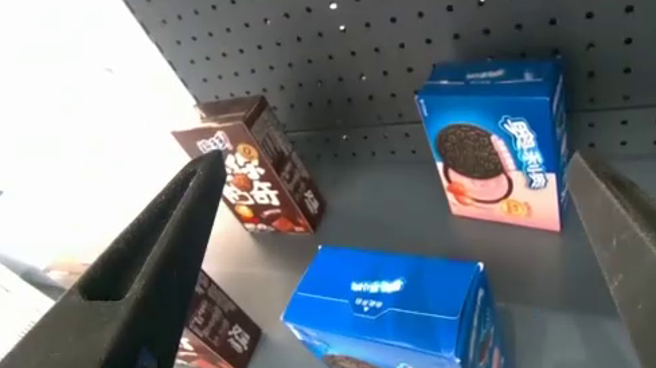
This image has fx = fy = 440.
The width across the blue box at (x=491, y=102) works out to 98 mm.
Measured from the camera, the closer of the blue box at (x=491, y=102) and the brown chocolate-snack box at (x=273, y=198) is the blue box.
distance from the blue box at (x=491, y=102) to the brown chocolate-snack box at (x=273, y=198) is roughly 240 mm
